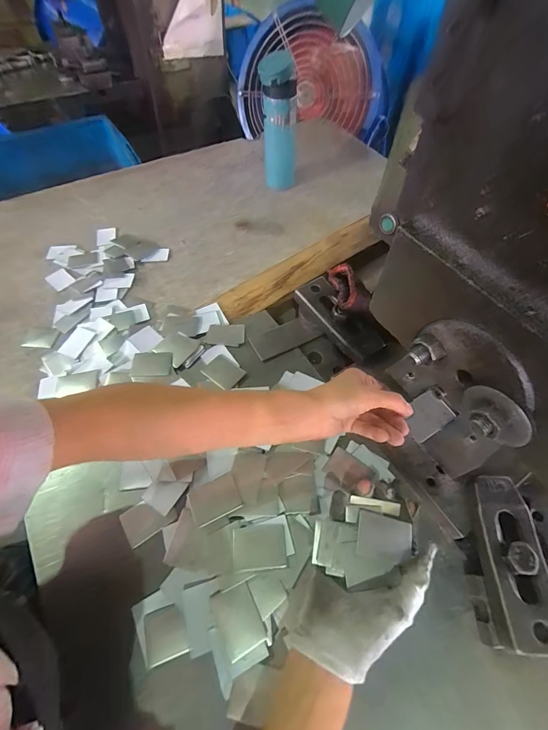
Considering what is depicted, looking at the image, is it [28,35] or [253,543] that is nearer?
[253,543]

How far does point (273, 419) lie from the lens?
0.30 metres

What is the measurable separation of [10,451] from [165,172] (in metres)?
0.73

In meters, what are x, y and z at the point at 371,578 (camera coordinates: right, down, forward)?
(0.081, 0.176, 0.294)

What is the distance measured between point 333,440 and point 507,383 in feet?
0.74

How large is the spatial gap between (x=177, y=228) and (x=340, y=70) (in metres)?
0.79

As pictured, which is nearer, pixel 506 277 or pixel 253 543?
pixel 506 277

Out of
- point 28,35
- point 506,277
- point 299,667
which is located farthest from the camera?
point 28,35

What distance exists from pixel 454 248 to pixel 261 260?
0.47 metres

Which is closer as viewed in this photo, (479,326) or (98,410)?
(479,326)

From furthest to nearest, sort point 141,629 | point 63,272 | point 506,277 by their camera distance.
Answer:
point 63,272, point 141,629, point 506,277

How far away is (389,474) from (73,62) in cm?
130.9

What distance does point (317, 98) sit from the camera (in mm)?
1015

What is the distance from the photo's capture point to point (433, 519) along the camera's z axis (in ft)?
1.18

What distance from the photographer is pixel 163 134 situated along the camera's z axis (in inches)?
44.56

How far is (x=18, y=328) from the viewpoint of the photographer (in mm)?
541

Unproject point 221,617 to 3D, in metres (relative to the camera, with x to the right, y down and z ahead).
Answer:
(-0.044, 0.217, 0.313)

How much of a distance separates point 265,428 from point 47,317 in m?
0.46

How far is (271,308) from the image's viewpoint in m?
0.51

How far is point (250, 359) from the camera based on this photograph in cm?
45.3

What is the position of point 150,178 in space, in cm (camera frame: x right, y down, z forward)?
(-27.6, -42.3, 74.1)

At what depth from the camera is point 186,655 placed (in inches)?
11.98

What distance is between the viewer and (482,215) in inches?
6.07
